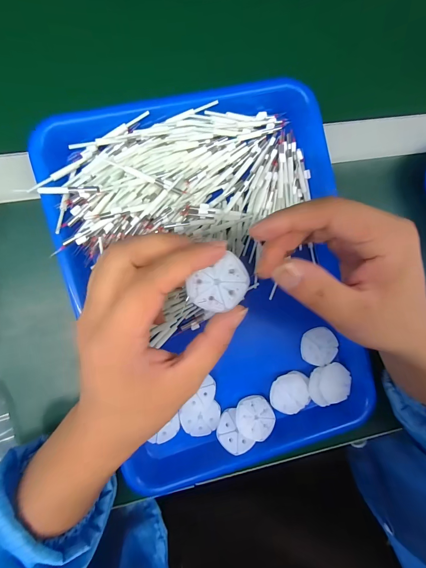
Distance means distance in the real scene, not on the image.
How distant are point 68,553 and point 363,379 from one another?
0.28 m

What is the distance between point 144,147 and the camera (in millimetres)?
234

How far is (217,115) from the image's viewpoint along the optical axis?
0.24 m

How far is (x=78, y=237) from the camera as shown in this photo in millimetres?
217

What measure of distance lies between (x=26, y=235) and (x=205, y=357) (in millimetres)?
212

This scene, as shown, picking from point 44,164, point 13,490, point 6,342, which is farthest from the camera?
point 6,342

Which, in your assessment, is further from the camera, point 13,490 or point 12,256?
point 12,256

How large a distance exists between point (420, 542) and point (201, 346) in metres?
0.25

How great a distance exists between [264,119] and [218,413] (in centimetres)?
28.0

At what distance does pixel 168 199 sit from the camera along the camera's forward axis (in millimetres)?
234

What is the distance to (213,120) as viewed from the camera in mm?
244

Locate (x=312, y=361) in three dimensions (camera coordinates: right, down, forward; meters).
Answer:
(0.101, 0.079, 0.284)

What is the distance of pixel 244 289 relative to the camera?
17.9cm

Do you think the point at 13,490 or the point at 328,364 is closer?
the point at 13,490

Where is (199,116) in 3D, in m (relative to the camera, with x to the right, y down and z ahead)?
(-0.012, -0.143, 0.239)

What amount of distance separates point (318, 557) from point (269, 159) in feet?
1.16

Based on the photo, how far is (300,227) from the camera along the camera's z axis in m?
0.17

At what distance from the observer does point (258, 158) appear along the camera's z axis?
0.26m

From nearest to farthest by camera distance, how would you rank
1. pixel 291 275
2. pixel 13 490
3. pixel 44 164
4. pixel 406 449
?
pixel 291 275 < pixel 13 490 < pixel 44 164 < pixel 406 449

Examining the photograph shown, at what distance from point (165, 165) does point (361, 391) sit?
28.2 centimetres

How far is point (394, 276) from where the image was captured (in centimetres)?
16.7

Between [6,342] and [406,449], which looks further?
[406,449]

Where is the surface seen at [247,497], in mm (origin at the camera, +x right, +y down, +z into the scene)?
(35, 221, 291)
